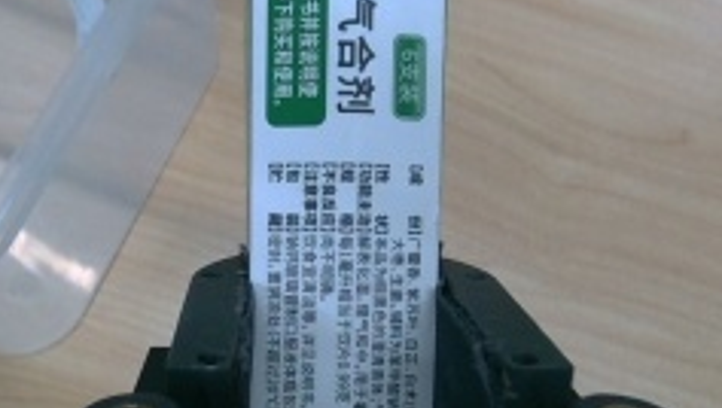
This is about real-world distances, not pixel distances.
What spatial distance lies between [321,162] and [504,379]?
3.9cm

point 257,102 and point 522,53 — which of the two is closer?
point 257,102

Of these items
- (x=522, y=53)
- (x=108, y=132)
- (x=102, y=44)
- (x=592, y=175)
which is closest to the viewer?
(x=102, y=44)

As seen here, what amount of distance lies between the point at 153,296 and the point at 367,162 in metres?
0.185

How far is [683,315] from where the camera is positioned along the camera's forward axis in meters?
0.280

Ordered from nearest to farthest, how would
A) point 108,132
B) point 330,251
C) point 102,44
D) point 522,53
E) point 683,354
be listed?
point 330,251 < point 102,44 < point 108,132 < point 683,354 < point 522,53

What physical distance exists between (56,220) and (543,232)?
19.3 cm

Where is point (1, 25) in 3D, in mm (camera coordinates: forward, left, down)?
(300, 168, -84)

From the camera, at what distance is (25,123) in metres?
0.281

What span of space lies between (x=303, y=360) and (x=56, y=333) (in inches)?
7.36

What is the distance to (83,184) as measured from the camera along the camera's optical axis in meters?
0.214

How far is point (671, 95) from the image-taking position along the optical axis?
0.324 meters

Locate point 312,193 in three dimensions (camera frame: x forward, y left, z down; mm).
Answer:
(95, 7, -1)

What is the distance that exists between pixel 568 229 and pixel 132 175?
180 mm

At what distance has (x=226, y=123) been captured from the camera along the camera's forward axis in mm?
293

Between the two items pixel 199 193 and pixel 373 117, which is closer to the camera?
pixel 373 117

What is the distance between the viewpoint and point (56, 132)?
174mm

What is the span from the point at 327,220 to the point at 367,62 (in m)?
0.023

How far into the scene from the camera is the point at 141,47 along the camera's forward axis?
0.220 meters

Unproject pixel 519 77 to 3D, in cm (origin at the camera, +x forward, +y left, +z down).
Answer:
(32.0, -7.1, -5.7)

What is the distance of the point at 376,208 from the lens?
0.096 m

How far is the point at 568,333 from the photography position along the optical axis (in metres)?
0.271

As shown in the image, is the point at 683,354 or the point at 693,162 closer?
the point at 683,354
